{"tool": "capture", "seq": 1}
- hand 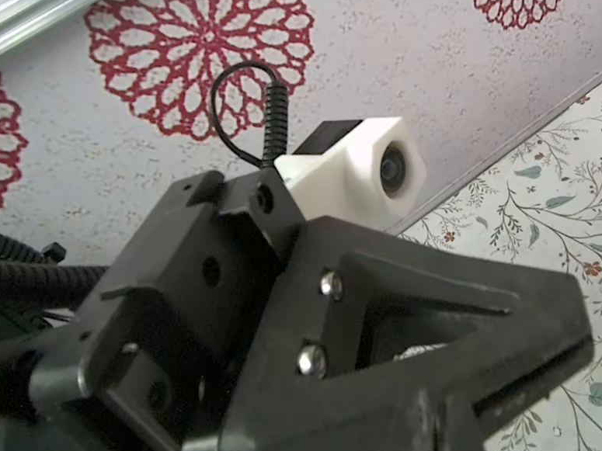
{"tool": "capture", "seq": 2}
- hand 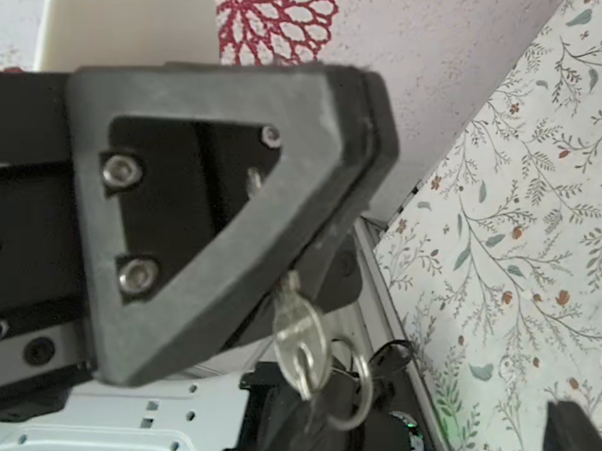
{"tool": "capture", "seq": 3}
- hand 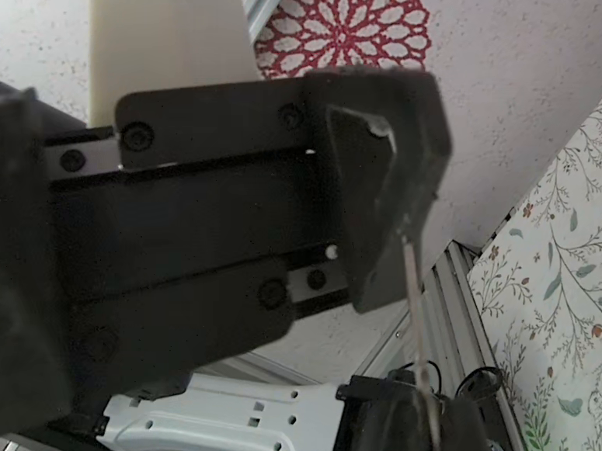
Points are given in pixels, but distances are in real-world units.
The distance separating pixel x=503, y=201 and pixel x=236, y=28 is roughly 58.4 cm.
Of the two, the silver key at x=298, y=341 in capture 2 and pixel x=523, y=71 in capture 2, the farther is pixel x=523, y=71 in capture 2.
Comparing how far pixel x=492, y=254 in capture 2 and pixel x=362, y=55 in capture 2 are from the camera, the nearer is pixel x=492, y=254 in capture 2.
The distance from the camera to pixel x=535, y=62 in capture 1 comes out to 62.6 cm.
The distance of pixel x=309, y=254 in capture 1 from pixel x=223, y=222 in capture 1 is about 2.4 cm.
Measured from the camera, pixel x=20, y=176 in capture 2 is 13.4 cm away.
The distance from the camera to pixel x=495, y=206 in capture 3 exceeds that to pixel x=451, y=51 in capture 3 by 8.8 cm.
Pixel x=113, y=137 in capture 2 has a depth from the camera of 12.4 cm.
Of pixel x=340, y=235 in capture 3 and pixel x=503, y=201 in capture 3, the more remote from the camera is pixel x=503, y=201 in capture 3.
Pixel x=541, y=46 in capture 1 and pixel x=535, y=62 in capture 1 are 2.1 cm apart.
